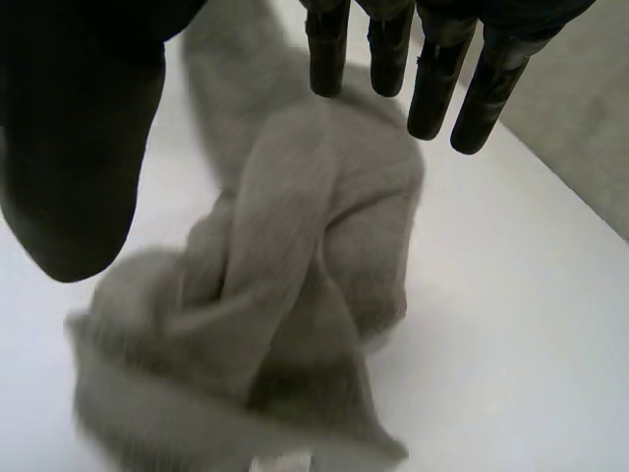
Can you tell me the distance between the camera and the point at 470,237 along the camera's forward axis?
462mm

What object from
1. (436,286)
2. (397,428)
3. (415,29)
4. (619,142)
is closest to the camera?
(397,428)

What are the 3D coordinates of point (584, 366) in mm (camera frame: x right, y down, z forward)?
(267, 130, 374)

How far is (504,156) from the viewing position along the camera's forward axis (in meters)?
0.620

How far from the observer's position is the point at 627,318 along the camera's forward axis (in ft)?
1.462

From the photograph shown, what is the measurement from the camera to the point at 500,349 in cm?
36.2

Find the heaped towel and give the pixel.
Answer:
(306, 276)

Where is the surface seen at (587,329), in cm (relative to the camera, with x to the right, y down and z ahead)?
(29.5, 10.4, 41.0)

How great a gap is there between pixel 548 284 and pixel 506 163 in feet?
0.775

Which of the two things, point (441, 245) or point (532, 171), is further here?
point (532, 171)

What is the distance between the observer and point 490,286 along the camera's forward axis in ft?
1.367

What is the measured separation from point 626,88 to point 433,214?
38.2 centimetres

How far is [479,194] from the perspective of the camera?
1.711ft

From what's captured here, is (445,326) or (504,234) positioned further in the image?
(504,234)

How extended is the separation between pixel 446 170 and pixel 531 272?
0.170 m

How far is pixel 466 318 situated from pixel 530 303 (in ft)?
0.296

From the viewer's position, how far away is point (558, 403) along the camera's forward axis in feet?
1.116

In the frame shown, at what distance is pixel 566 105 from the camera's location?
63.4 centimetres
